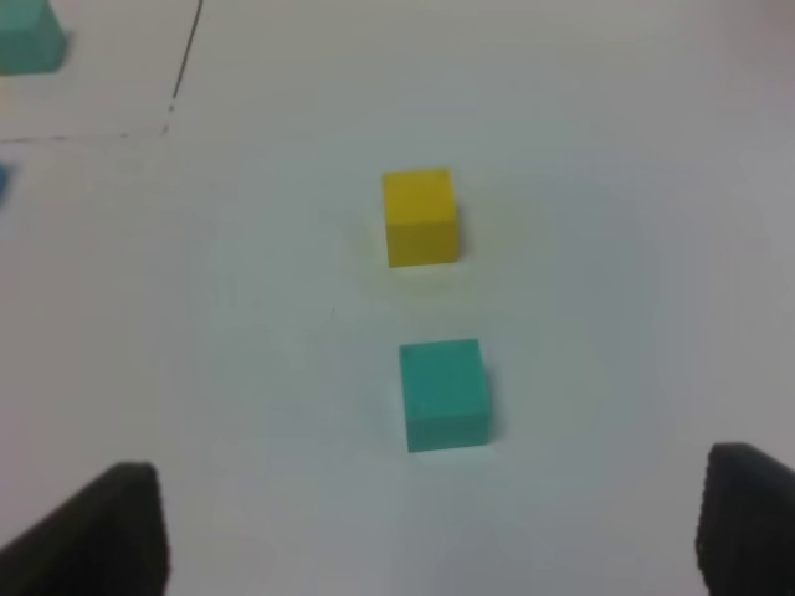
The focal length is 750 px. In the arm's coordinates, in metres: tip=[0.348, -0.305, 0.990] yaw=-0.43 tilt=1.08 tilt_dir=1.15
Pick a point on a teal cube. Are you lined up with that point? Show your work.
Teal cube: at (442, 394)
Going straight down, the gripper lands: below the image
Offset right in the image ≈ 0.022 m
Offset up in the image ≈ 0.132 m
Image right, in the arm's axes = (cos(yaw), sin(yaw)) = (cos(-0.43), sin(-0.43)) = (0.909, -0.417)
Image up, in the arm's axes = (-sin(yaw), cos(yaw)) = (0.417, 0.909)
Move = offset right × image right + offset up × image up = 0.022 × (0.909, -0.417) + 0.132 × (0.417, 0.909) = (0.075, 0.111) m
Goal = tip + move = (0.348, -0.305) + (0.075, 0.111) = (0.423, -0.194) m
Length of the move = √(0.075² + 0.111²) = 0.134 m
Lined up (within 0.02 m)? 0.134 ≥ 0.02, so no
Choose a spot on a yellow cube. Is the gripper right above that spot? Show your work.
Yellow cube: at (420, 217)
Going straight down, the gripper lands: below the image
Offset right in the image ≈ 0.016 m
Offset up in the image ≈ 0.239 m
Image right, in the arm's axes = (cos(yaw), sin(yaw)) = (cos(-0.43), sin(-0.43)) = (0.909, -0.417)
Image up, in the arm's axes = (-sin(yaw), cos(yaw)) = (0.417, 0.909)
Move = offset right × image right + offset up × image up = 0.016 × (0.909, -0.417) + 0.239 × (0.417, 0.909) = (0.114, 0.211) m
Goal = tip + move = (0.348, -0.305) + (0.114, 0.211) = (0.462, -0.094) m
Length of the move = √(0.114² + 0.211²) = 0.240 m
Lined up (within 0.02 m)? 0.240 ≥ 0.02, so no
